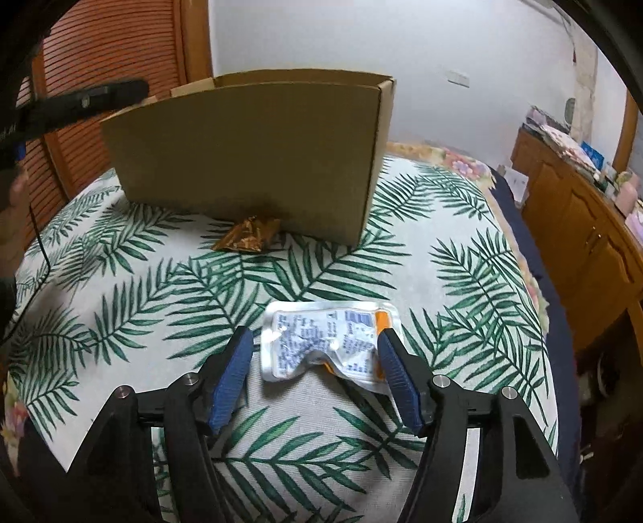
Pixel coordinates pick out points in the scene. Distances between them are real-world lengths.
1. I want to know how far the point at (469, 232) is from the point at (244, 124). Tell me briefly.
The distance is about 0.227 m.
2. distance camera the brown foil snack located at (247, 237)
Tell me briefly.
0.182 m.
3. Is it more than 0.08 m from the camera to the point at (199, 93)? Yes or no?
Yes
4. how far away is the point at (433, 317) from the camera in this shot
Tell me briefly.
Around 0.152 m.
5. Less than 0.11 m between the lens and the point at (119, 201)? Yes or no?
No
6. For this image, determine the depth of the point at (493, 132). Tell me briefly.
The point at (493, 132) sits about 1.344 m away.
